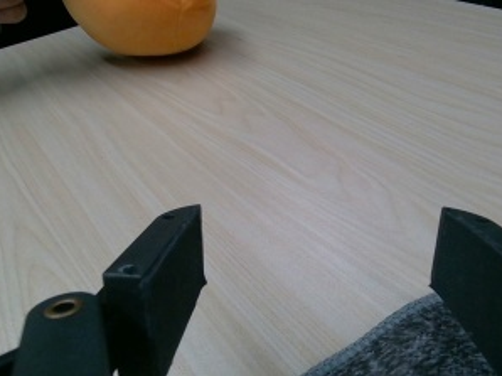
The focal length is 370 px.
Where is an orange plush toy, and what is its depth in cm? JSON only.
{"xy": [137, 27], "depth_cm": 34.5}
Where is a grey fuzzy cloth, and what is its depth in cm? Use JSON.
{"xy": [415, 363], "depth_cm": 13.1}
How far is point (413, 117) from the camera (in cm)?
28.4
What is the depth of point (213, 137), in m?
0.286
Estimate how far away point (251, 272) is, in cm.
19.3
